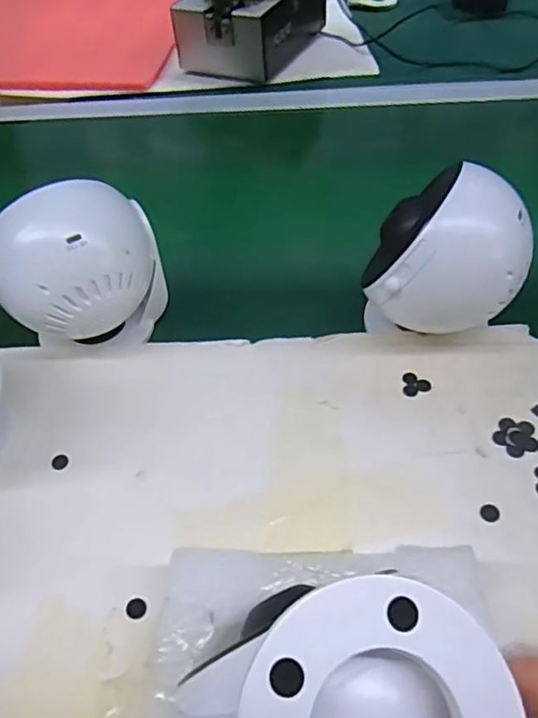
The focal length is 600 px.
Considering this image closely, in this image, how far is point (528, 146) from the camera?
50.42 inches

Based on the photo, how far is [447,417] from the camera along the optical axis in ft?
1.27

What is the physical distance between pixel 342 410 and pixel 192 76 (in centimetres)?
54.7

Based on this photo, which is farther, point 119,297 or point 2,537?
point 119,297

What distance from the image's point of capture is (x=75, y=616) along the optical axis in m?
0.31

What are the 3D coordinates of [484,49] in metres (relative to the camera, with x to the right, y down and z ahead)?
(0.294, -0.423, 0.820)

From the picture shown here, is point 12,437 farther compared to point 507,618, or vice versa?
point 12,437

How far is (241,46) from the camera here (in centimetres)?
70.2

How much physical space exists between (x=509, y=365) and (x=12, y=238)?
1.080 feet

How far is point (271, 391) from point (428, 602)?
22.1 centimetres

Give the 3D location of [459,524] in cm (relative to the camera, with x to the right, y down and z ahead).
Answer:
(10.6, 9.2, 33.8)

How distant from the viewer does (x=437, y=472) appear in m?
0.36

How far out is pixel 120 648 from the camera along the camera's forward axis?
29.9 centimetres

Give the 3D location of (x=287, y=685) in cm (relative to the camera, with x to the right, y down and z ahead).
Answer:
(0.5, 9.2, 17.0)

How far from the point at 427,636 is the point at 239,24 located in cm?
69.3

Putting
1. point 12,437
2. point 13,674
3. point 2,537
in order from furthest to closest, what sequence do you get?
point 12,437, point 2,537, point 13,674

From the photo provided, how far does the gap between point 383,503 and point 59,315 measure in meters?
0.23

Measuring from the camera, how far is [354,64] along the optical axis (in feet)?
2.44

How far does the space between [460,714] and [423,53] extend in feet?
2.74

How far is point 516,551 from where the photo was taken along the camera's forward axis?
327 mm

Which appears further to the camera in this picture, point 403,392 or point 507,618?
point 403,392

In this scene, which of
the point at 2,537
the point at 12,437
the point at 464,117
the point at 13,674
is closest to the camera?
the point at 13,674

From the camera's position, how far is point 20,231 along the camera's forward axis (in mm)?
357
